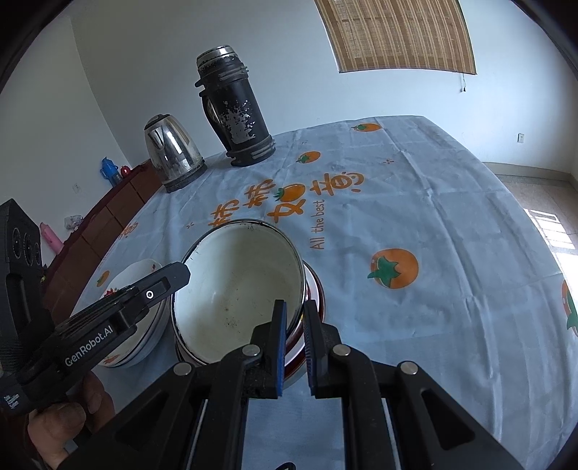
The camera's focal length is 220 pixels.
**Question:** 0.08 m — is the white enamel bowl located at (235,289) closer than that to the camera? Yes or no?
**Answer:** no

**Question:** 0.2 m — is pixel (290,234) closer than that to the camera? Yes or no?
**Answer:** no

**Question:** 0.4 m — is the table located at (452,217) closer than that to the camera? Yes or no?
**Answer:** yes

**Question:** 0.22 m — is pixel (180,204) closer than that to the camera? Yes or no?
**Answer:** no

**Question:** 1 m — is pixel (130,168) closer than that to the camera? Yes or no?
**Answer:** no

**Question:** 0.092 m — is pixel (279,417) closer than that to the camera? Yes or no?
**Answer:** no

